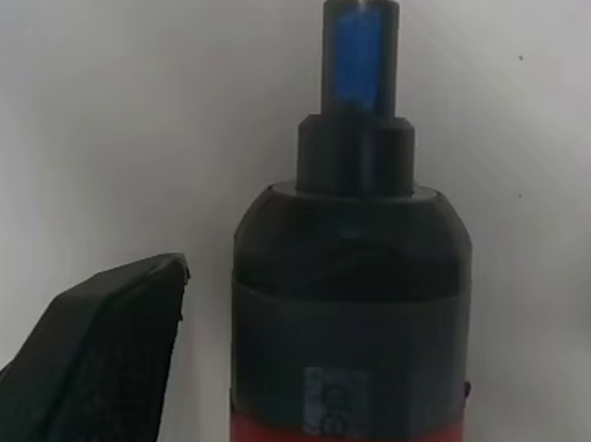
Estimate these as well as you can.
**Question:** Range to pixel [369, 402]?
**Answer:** 7.6 cm.

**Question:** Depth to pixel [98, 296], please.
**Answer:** 7.9 cm.

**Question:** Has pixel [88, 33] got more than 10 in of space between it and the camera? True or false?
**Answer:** False.

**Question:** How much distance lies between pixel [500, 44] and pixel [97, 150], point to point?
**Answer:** 6.7 cm.

